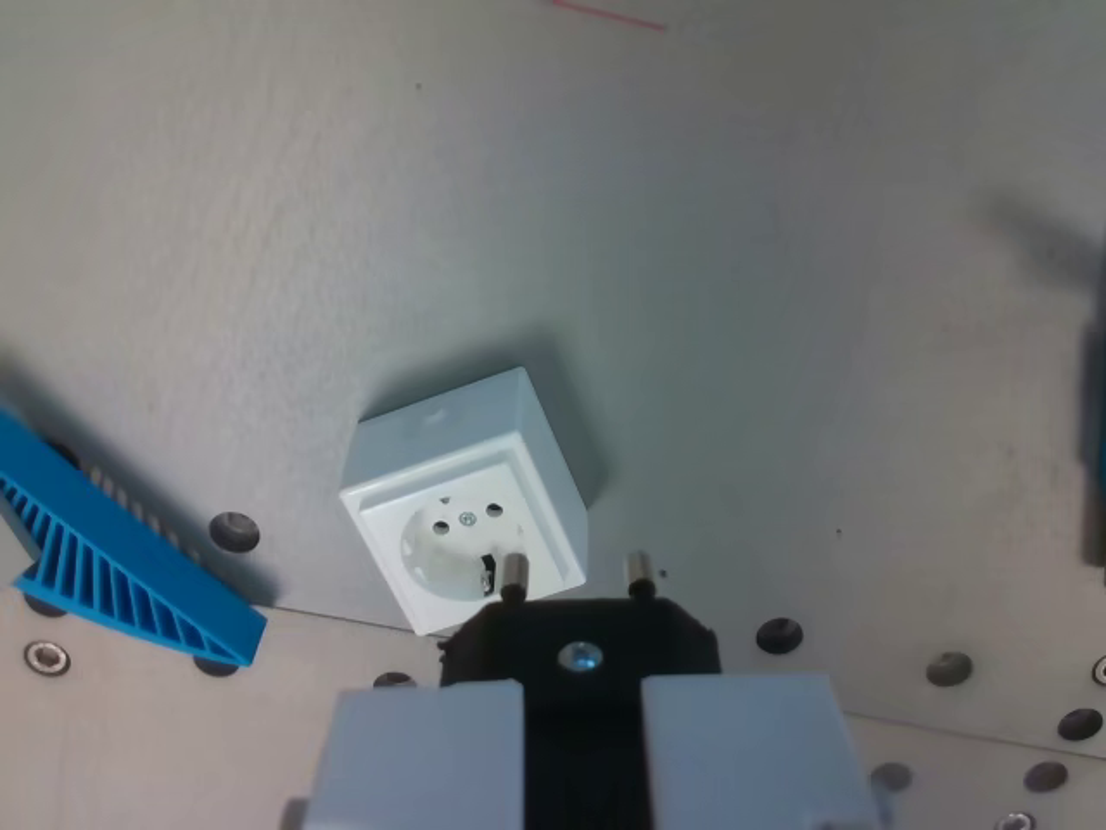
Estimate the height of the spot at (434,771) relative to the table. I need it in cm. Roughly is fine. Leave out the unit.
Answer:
25
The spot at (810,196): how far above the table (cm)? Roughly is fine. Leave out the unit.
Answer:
0
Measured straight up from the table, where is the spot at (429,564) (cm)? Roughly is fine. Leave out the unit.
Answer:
4
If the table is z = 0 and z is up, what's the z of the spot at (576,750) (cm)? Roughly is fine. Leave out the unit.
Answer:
24
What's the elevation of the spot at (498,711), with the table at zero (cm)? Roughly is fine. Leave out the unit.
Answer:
24
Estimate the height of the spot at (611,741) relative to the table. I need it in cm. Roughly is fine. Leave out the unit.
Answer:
24
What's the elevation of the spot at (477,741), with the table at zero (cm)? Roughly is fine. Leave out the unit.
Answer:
24
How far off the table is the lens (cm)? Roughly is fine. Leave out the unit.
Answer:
32
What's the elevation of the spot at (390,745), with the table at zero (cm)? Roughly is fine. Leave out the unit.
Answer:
24
